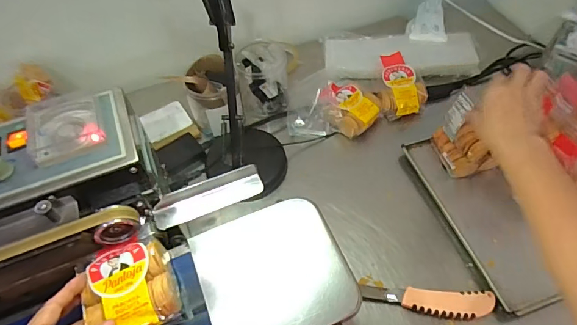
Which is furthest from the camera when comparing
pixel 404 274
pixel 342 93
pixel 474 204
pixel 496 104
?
pixel 342 93

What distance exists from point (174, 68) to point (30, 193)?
55.5cm

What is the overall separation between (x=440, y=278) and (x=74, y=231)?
0.49 m

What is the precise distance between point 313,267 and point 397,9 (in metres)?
0.75

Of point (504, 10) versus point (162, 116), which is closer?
point (162, 116)

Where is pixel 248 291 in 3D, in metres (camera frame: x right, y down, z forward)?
(-0.043, 0.140, 0.437)

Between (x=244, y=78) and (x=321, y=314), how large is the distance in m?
0.52

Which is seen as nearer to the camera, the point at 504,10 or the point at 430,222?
the point at 430,222

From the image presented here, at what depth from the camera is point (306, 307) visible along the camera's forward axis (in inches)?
16.62

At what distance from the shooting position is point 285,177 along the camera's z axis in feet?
2.38

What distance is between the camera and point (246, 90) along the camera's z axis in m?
0.81

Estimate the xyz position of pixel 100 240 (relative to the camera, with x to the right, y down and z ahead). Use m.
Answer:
(-0.201, 0.083, 0.429)

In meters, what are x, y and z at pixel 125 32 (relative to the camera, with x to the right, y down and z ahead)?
(-0.347, -0.276, 0.853)

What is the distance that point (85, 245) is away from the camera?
1.431 ft

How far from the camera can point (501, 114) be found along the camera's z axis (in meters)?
0.47

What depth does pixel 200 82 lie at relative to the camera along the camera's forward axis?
0.72 m

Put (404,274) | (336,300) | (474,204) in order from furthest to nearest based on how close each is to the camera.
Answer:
(474,204) > (404,274) > (336,300)

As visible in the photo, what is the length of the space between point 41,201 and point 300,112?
1.520 feet

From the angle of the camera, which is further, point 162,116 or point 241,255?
point 162,116

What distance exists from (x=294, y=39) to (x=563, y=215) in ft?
2.38

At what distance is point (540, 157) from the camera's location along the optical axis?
16.11 inches

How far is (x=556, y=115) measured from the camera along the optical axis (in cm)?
63.0

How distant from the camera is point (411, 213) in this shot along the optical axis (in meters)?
0.68
